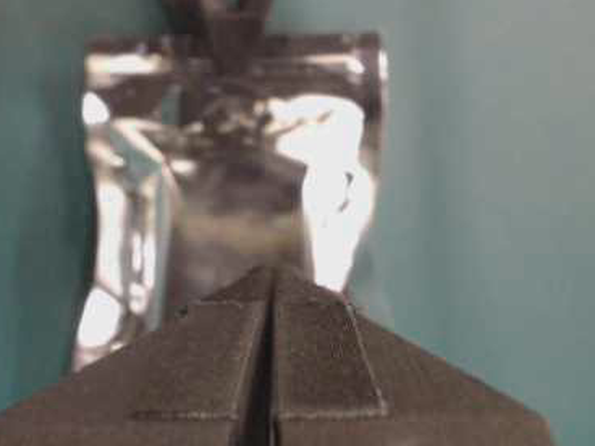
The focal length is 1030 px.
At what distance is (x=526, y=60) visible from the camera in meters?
0.426

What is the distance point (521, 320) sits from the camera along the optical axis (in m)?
0.369

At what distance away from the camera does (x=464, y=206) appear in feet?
1.287

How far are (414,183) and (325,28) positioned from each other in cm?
7.9

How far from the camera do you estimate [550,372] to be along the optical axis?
1.177 feet

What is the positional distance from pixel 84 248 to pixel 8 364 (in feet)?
0.163

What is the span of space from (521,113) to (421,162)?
0.159 ft

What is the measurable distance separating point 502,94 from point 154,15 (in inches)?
5.73

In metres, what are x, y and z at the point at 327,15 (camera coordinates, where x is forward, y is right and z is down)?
(0.430, 0.012, -0.086)

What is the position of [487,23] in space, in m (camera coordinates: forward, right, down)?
(0.434, 0.080, -0.084)

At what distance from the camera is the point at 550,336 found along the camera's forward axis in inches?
14.42

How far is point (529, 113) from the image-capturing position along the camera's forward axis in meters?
0.414

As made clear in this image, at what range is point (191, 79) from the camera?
0.346m

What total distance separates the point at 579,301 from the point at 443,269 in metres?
0.050

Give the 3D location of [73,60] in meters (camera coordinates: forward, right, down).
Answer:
(0.410, -0.089, -0.065)

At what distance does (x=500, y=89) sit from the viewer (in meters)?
0.418

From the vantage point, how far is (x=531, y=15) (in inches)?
17.25

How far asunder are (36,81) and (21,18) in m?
0.034
